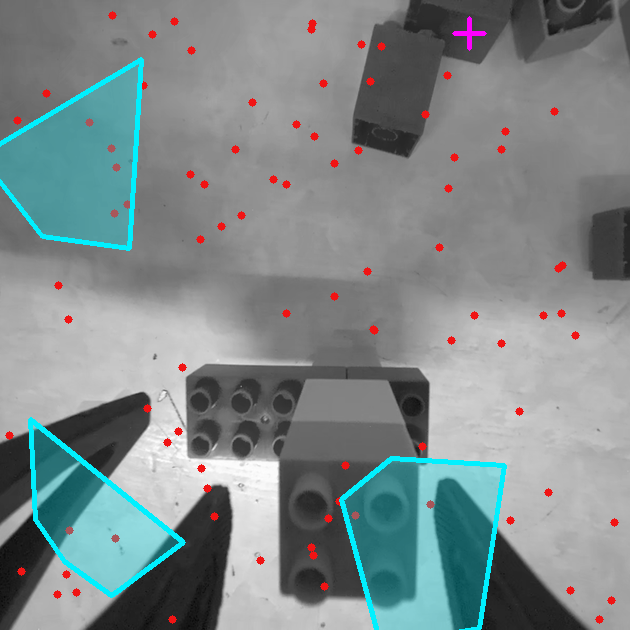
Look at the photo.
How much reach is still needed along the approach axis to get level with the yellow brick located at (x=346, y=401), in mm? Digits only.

26

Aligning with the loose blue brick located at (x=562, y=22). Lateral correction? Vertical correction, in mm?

106 right; 123 up

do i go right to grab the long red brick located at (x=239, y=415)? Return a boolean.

false

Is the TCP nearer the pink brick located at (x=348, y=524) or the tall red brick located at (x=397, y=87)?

pink brick

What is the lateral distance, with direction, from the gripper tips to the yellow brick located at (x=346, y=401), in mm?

4 right

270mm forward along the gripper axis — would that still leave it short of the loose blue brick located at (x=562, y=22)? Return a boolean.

false

